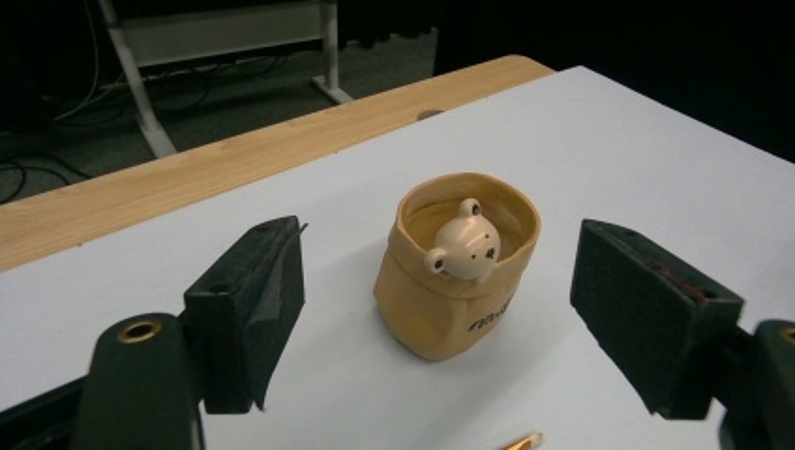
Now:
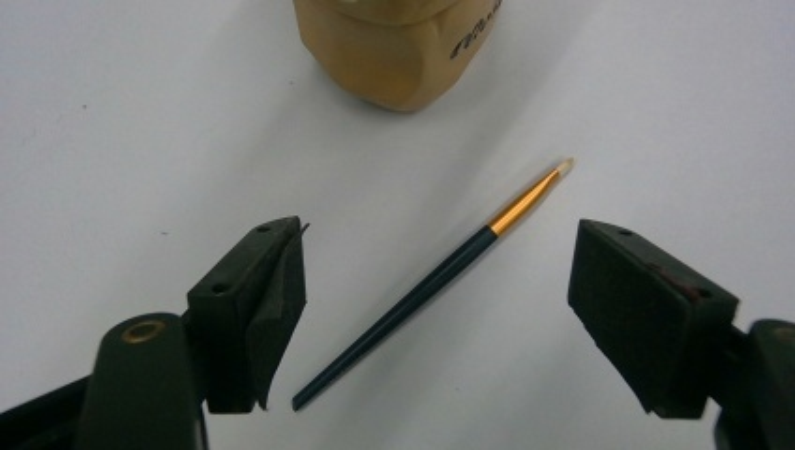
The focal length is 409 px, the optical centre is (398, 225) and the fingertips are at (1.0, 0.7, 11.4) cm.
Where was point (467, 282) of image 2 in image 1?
out of view
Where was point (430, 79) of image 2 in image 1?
[452, 339]
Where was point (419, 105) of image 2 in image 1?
[437, 357]
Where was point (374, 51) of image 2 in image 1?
[423, 307]
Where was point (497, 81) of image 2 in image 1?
[495, 362]
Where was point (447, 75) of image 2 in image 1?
[462, 342]
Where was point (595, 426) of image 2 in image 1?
out of view
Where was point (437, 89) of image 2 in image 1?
[453, 350]
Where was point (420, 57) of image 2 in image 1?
[451, 320]
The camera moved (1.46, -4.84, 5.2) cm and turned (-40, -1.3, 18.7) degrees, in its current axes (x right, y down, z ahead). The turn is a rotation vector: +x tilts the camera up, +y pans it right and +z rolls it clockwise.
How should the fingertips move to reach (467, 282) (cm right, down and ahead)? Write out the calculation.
Match in image 1: out of view, so can't triangulate
Estimated depth: about 16.6 cm
Right of the camera = (x - centre x) * depth / focal length = (467 - 398) * 16.6 / 409 = 2.8 cm
Down from the camera = (y - centre y) * depth / focal length = (282 - 225) * 16.6 / 409 = 2.3 cm
Offset = (right, down, depth) - fingertips = (2.8, 2.3, 16.6) - (1.0, 0.7, 11.4) = (1.8, 1.6, 5.2) cm
Would closing now pinch that exact spot? no
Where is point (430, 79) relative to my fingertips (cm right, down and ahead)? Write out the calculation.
Match in image 1: (452, 339)
Lens distortion: small
With the camera's turn undone = (452, 339) rotated by (40, 1.3, -18.7) degrees = (452, 16)
Parallax in y = 16 - 79 = -63 px
Pixels from centre = 16 - 225 = -209 px
Depth = (focal length * move down - pixels from centre * move ahead) / parallax = (409 * (-4.84) - (-209) * 5.2) / (-63) = (-1979.56 - (-1086.8)) / (-63) = -892.76 / (-63) = 14.2 cm
Right of the camera = (x - centre x) * depth / focal length = (430 - 398) * 14.2 / 409 = 1.1 cm
Down from the camera = (y - centre y) * depth / focal length = (79 - 225) * 14.2 / 409 = -5.1 cm
Offset = (right, down, depth) - fingertips = (1.1, -5.1, 14.2) - (1.0, 0.7, 11.4) = (0.1, -5.8, 2.8) cm
Would closing now pinch that exact spot? no
